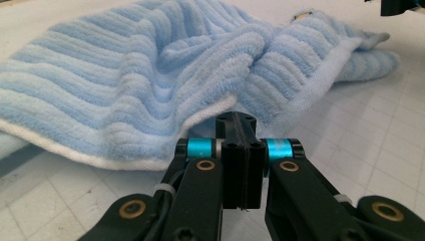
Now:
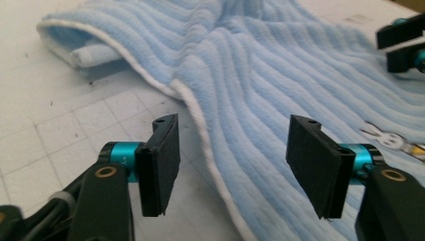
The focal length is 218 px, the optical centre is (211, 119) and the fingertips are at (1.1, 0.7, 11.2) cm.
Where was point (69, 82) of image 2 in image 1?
out of view
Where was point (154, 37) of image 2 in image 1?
[79, 99]
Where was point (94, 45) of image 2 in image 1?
out of view
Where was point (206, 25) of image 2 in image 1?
[140, 71]
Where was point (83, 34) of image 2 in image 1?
out of view
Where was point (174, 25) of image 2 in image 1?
[106, 75]
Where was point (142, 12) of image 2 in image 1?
[62, 70]
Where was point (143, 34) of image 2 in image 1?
[60, 103]
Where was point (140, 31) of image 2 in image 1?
[56, 100]
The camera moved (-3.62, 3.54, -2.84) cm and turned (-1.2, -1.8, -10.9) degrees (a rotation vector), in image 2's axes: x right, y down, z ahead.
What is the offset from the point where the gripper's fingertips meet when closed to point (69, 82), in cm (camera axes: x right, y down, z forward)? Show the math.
In image 1: out of view, so can't triangulate
Estimated depth ≈ 15.0 cm
Right of the camera = (x - centre x) * depth / focal length = (69 - 211) * 15.0 / 218 = -9.8 cm
Down from the camera = (y - centre y) * depth / focal length = (82 - 119) * 15.0 / 218 = -2.5 cm
From the fingertips = (right, down, depth) - fingertips = (-9.8, -2.5, 15.0) - (1.1, 0.7, 11.2) = (-10.9, -3.2, 3.8) cm
Between the fingers? no
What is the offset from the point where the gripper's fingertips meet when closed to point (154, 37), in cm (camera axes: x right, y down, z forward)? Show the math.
In image 1: (79, 99)
Lens distortion: small
Without the rotation = (79, 99) rotated by (1.2, 1.8, 10.9) degrees = (94, 71)
Parallax in x = 94 - 154 = -60 px
Pixels from centre = 94 - 211 = -117 px
Depth = (focal length * move right - pixels from centre * move ahead) / parallax = (218 * (-3.62) - (-117) * (-2.84)) / (-60) = (-789.16 - 332.28) / (-60) = -1121.44 / (-60) = 18.7 cm
Right of the camera = (x - centre x) * depth / focal length = (154 - 211) * 18.7 / 218 = -4.9 cm
Down from the camera = (y - centre y) * depth / focal length = (37 - 119) * 18.7 / 218 = -7.0 cm
From the fingertips = (right, down, depth) - fingertips = (-4.9, -7.0, 18.7) - (1.1, 0.7, 11.2) = (-6.0, -7.7, 7.5) cm
Between the fingers? no
